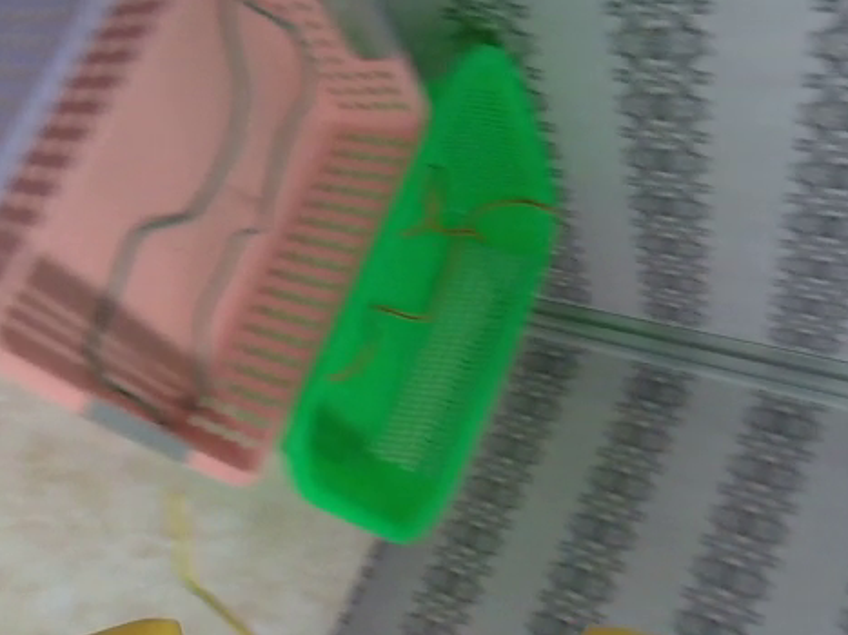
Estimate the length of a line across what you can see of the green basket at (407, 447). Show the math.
Physical span ≈ 37.9 cm
Edge pixels: (346, 519), (527, 91)
Span in pixels = sqrt((527 - 346)^2 + (519 - 91)^2) = 465 px
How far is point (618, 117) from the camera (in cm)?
59.5
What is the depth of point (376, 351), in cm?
68.0
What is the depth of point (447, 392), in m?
0.69
